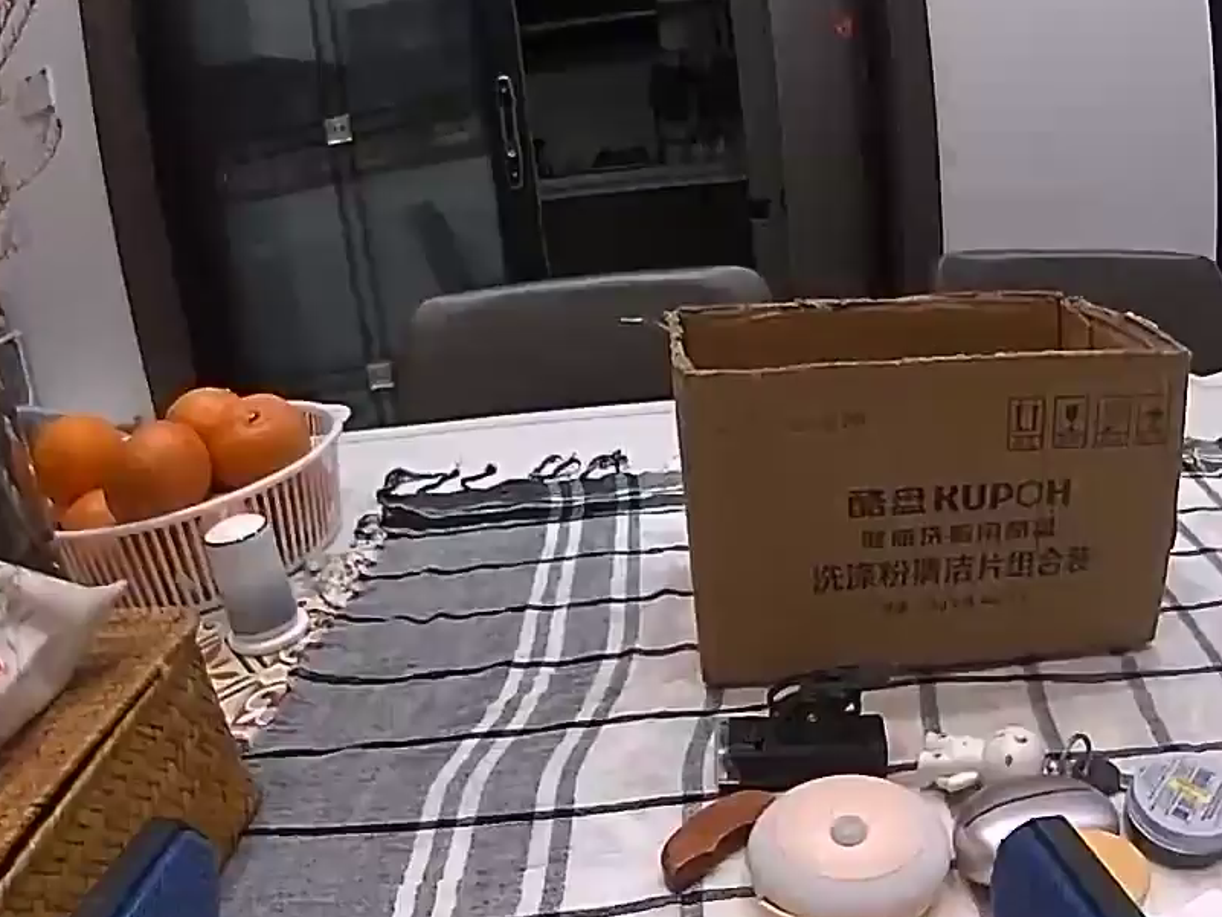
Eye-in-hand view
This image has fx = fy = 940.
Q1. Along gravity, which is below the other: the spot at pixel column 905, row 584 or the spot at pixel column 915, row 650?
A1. the spot at pixel column 915, row 650

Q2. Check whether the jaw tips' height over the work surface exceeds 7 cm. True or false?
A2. true

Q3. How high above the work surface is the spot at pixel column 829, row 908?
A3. around 2.0 cm

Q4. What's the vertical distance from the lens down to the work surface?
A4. around 25.2 cm

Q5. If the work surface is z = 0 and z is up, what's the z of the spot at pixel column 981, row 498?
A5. around 9.0 cm

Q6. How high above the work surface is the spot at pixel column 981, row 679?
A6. around 0.0 cm

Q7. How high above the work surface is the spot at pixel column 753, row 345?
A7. around 12.6 cm

